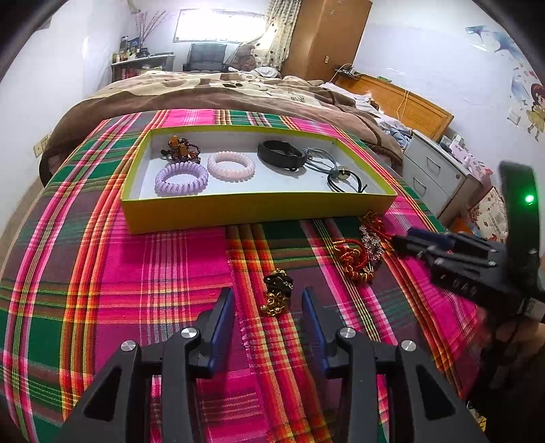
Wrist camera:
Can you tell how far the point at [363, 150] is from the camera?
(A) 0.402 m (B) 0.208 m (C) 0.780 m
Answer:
A
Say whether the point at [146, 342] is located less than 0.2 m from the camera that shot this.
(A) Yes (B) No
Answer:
A
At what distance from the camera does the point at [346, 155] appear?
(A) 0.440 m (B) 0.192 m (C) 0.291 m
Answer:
C
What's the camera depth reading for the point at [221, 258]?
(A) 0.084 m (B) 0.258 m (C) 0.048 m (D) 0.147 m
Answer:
D
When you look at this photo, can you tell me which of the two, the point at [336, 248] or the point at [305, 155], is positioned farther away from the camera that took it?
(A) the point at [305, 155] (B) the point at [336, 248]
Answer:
A
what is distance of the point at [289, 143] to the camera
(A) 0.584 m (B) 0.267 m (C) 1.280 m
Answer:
B
